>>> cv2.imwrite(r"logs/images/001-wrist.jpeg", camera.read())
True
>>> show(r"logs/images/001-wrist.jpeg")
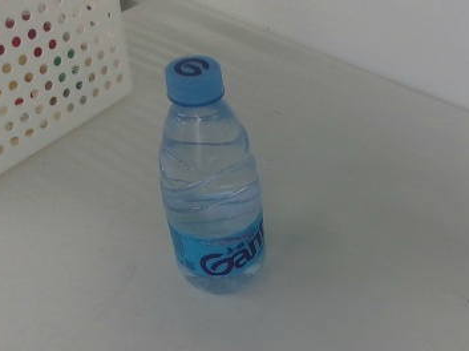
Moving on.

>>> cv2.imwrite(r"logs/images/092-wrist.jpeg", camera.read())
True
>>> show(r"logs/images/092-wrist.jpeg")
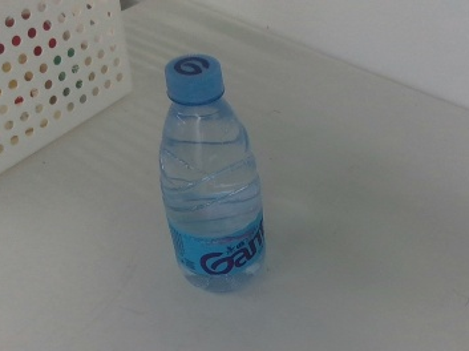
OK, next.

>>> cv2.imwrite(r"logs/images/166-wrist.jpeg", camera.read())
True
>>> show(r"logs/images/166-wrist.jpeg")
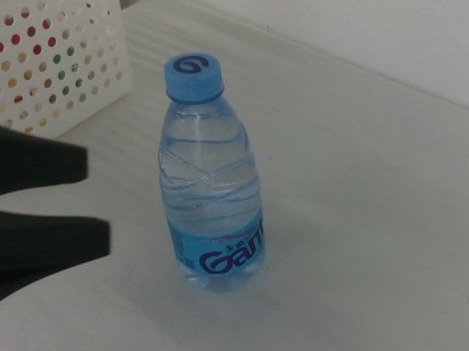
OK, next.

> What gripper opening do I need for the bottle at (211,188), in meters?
Maybe 0.059 m.
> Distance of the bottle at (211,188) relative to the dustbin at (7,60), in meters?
They're about 0.238 m apart.
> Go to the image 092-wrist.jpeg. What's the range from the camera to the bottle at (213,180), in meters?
Approximately 0.355 m.
